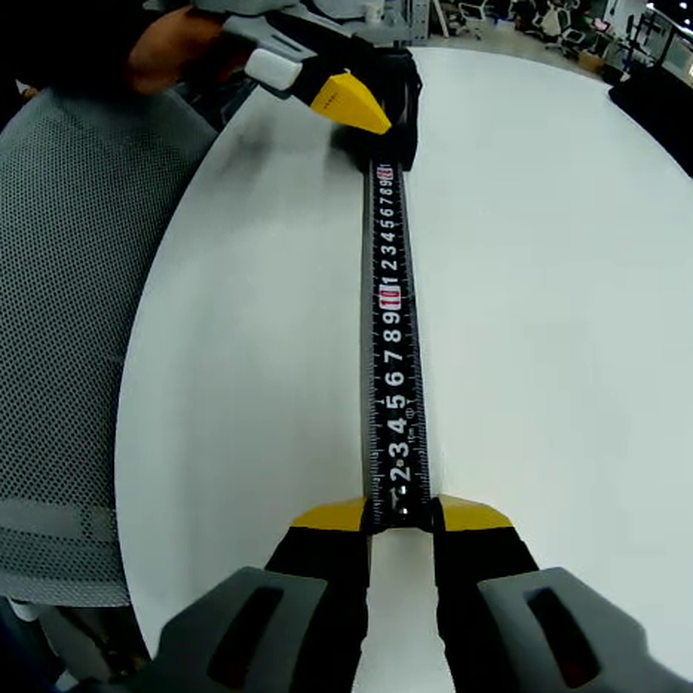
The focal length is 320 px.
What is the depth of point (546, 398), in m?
0.140
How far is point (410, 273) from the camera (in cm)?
15.2
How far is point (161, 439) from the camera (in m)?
0.135
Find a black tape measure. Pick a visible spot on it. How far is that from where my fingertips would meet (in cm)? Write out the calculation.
Where the fingertips would meet: pixel (402, 495), depth ≈ 12.5 cm
Black tape measure: pixel (398, 460), depth ≈ 11.8 cm
Ahead = object depth − fingertip depth = 11.8 − 12.5 = -0.7 cm
Right of the fingertips ≈ -0.2 cm
Down from the fingertips ≈ -1.9 cm
Total distance = √(ahead² + right² + down²) = √((-0.7)² + (-0.2)² + (-1.9)²) = 2.0 cm
